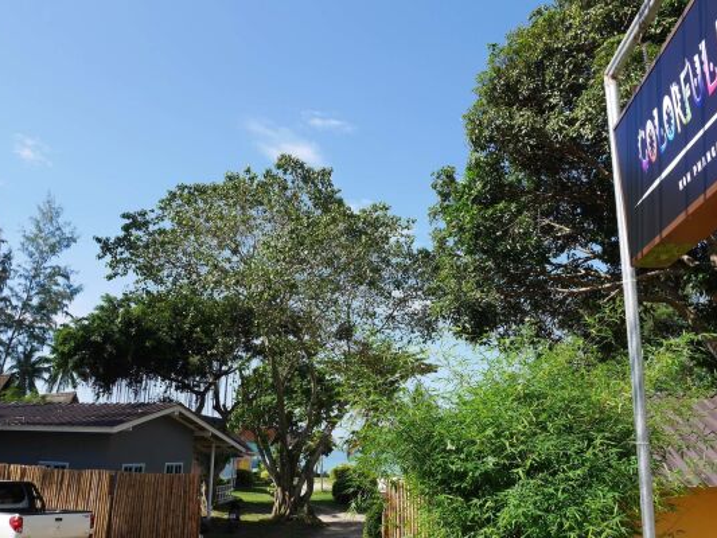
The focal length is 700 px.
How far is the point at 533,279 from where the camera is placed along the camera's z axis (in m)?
16.0

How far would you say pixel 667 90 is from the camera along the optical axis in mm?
3599

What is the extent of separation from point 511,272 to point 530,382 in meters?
10.4

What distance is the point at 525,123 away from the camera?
14.1 meters

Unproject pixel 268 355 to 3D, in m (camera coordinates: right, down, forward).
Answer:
(-3.55, 3.43, 27.78)

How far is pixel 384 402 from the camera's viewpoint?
605 cm

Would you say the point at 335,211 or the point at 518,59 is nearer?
the point at 518,59

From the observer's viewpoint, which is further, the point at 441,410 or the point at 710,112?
the point at 441,410

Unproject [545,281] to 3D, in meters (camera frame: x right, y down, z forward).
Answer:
(4.34, 0.30, 16.17)

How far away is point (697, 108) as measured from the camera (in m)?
3.23

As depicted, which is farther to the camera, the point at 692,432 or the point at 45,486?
the point at 45,486

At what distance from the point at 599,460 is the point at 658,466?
74 cm

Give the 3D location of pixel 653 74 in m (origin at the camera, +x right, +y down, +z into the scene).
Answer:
(1.64, -1.08, 3.87)

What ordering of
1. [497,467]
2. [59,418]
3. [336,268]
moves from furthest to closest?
[336,268] → [59,418] → [497,467]

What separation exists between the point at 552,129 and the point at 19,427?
682 inches

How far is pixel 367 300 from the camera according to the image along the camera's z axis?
86.0 ft

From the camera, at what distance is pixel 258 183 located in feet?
84.8

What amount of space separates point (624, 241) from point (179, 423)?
2103 cm

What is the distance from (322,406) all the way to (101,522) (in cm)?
1606

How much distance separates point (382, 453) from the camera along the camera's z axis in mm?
6024

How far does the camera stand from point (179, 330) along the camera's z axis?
33.2 meters

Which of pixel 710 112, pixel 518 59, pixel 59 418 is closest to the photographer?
pixel 710 112

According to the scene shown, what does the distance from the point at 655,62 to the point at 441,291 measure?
13.9 meters
